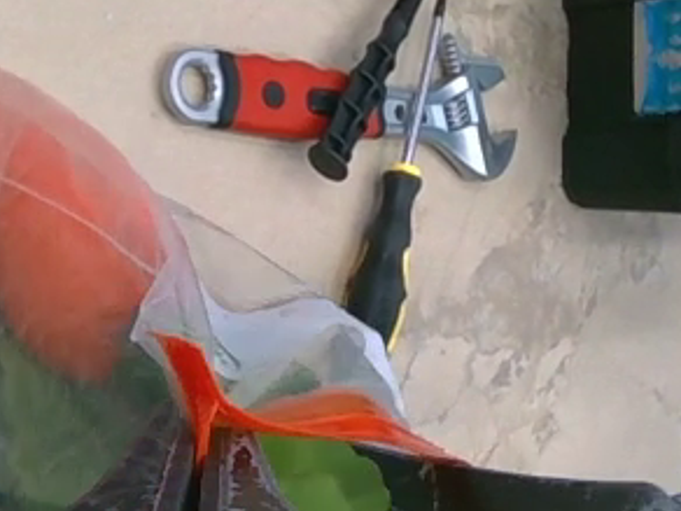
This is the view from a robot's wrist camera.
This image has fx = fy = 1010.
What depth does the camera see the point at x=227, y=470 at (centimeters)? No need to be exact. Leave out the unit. 11
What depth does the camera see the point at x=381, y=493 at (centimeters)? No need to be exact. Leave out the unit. 20
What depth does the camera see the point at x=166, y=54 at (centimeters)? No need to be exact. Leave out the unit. 42
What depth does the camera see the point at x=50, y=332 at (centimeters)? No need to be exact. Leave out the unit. 20
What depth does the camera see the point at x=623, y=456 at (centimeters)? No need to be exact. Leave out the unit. 75
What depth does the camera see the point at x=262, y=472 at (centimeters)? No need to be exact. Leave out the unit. 11
